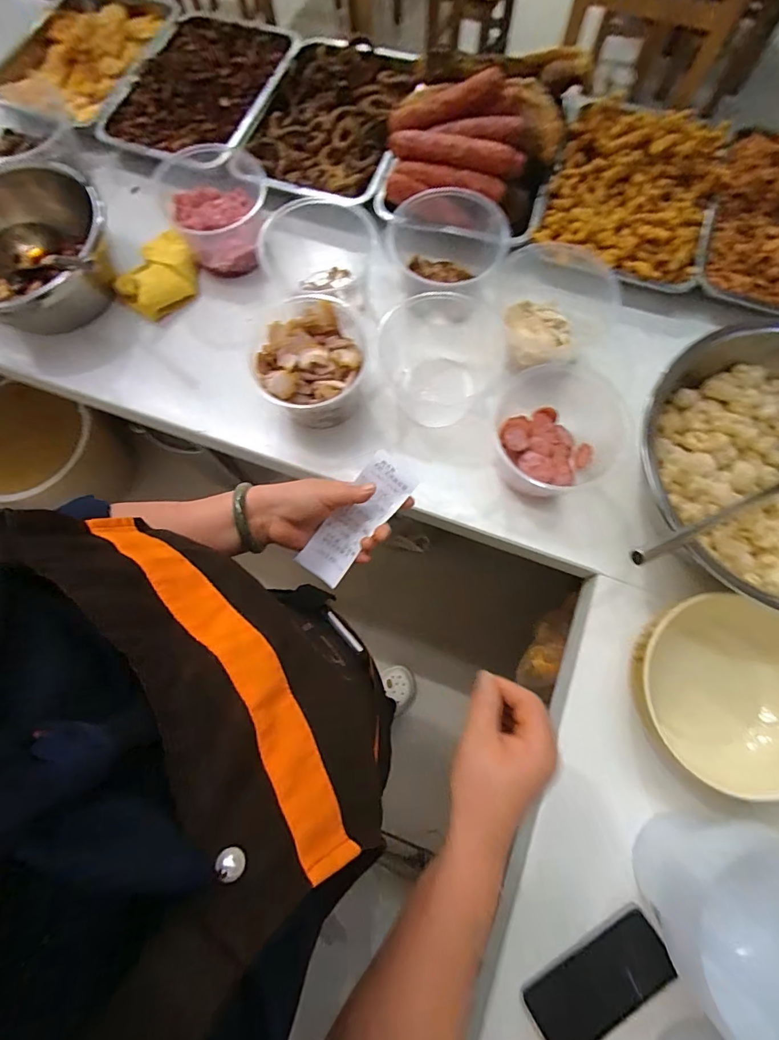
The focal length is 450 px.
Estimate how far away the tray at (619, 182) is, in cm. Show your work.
Opposite edges: (667, 110), (628, 282)
Actual span ~ 27.5 cm
Apparent span = sqrt((667 - 628)**2 + (282 - 110)**2) = 176 px
Depth = focal length * actual span / apparent span = 450 * 27.5 / 176 = 70.3 cm
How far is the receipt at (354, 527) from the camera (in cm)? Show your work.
Opposite edges: (405, 458), (310, 573)
Actual span ~ 15.9 cm
Apparent span = sqrt((405 - 310)**2 + (573 - 458)**2) = 149 px
Depth = focal length * actual span / apparent span = 450 * 15.9 / 149 = 48.0 cm
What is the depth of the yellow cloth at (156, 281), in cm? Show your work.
Opposite edges: (123, 303), (193, 252)
Actual span ~ 14.1 cm
Apparent span = sqrt((193 - 123)**2 + (303 - 252)**2) = 87 px
Depth = focal length * actual span / apparent span = 450 * 14.1 / 87 = 72.9 cm
